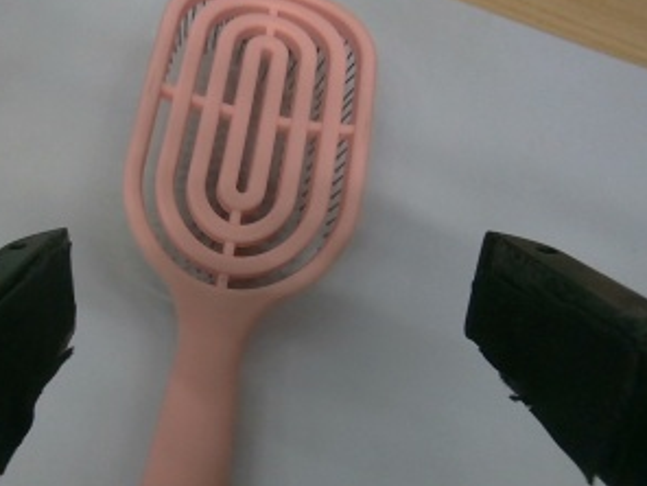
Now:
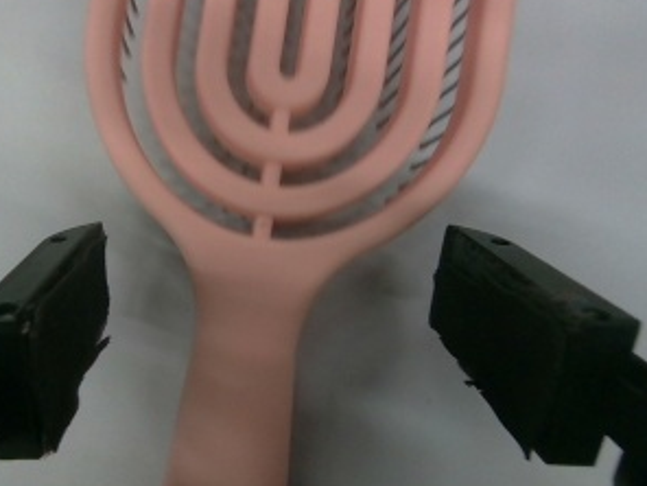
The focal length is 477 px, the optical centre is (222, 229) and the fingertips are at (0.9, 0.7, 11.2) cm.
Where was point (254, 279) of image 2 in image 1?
[215, 314]
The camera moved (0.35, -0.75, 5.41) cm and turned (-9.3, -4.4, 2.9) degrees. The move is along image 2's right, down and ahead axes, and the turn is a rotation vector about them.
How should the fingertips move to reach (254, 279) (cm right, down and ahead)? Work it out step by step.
Match in image 1: (215, 314)
Lens distortion: small
With the camera's turn undone = (215, 314) rotated by (9.3, 4.4, -2.9) degrees = (254, 235)
Parallax in y = 235 − 279 = -44 px
Pixels from centre = 235 − 229 = 6 px
Depth = (focal length × move down − pixels from centre × move ahead) ÷ parallax = (477 × (-0.75) − 6 × 5.41) ÷ (-44) = (-357.75 − 32.46) ÷ (-44) = -390.21 ÷ (-44) = 8.9 cm
Right of the camera = (x − centre x) × depth ÷ focal length = (254 − 222) × 8.9 ÷ 477 = 0.6 cm
Down from the camera = (y − centre y) × depth ÷ focal length = (279 − 229) × 8.9 ÷ 477 = 0.9 cm
From the fingertips = (right, down, depth) − fingertips = (0.6, 0.9, 8.9) − (0.9, 0.7, 11.2) = (-0.3, 0.2, -2.3) cm
Between the fingers? yes
